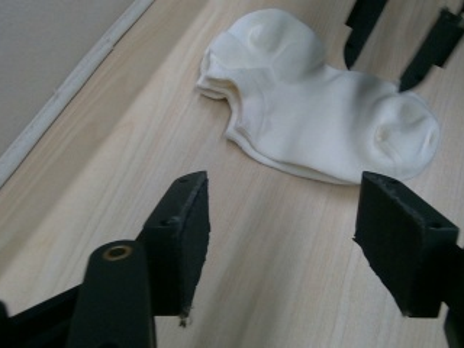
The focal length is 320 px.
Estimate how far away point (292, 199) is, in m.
0.186
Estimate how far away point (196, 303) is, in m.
0.162
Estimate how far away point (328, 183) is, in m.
0.191
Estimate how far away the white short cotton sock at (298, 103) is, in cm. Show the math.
Actual size ≈ 15.4 cm
Edge pixels: (209, 46), (412, 176)
Size in the image = √((412 - 209)² + (176 - 46)²) = 241 px
Depth = focal length × actual size / size in the image = 320 × 15.4 / 241 = 20.4 cm
